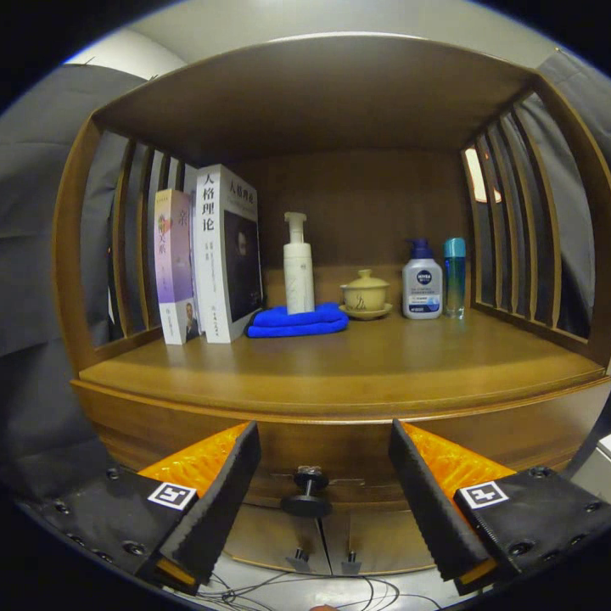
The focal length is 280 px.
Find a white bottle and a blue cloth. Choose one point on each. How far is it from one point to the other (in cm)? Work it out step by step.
White bottle: pixel (294, 251), depth ≈ 39.7 cm
Blue cloth: pixel (325, 321), depth ≈ 36.1 cm
Offset across the image ≈ 12.5 cm
Depth offset = 39.7 - 36.1 = 3.6 cm
Straight-line distance = √(offset across the image² + depth offset²) = √(12.5² + 3.6²) = 13.0 cm
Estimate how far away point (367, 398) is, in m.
0.18
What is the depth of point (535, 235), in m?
0.26
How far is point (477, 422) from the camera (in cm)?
15.5
